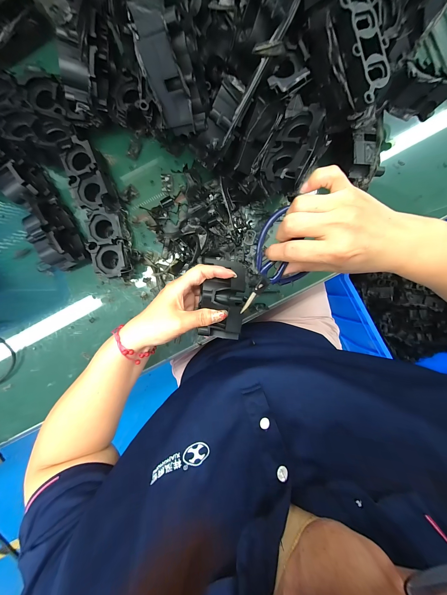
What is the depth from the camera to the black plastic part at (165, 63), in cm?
25.1
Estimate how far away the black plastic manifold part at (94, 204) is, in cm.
33.8
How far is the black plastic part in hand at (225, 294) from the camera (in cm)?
26.7
